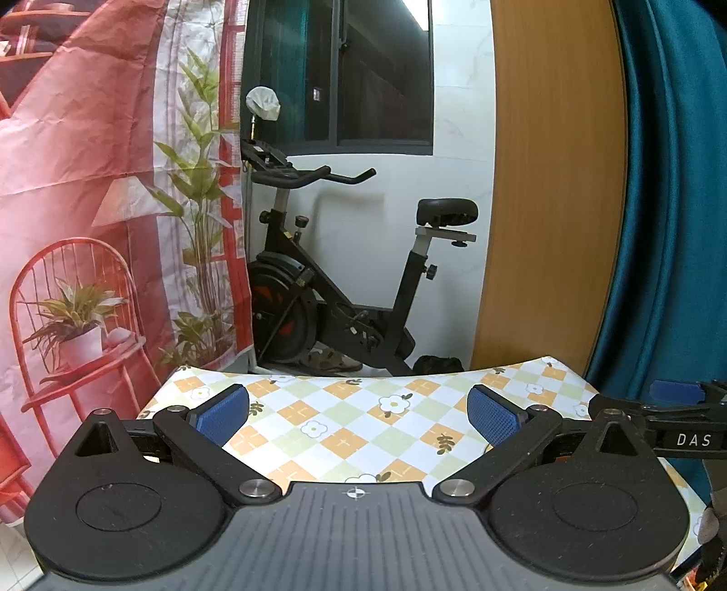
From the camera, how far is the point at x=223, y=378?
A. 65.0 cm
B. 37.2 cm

A. 65.0 cm

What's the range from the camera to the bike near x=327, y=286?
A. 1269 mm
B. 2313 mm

A. 1269 mm

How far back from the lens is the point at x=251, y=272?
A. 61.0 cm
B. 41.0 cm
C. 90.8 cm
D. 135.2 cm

D. 135.2 cm

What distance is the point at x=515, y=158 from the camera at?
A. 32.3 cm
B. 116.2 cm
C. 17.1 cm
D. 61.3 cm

D. 61.3 cm

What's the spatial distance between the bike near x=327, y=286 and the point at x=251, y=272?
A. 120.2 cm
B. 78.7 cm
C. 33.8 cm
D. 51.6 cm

C. 33.8 cm

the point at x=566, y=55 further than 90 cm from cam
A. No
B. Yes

A. No

